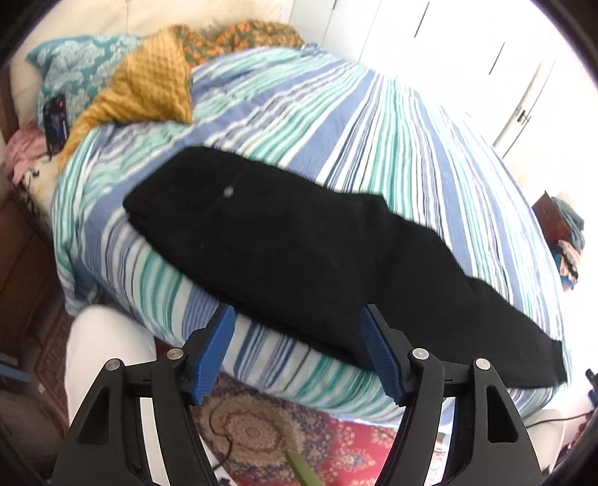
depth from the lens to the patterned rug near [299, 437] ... 0.503 meters
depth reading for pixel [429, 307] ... 0.247 meters
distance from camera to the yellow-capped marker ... no yellow-capped marker visible
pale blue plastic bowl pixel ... no pale blue plastic bowl in this image
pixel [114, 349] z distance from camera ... 0.194 meters
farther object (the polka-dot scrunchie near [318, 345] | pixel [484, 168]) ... not in the image
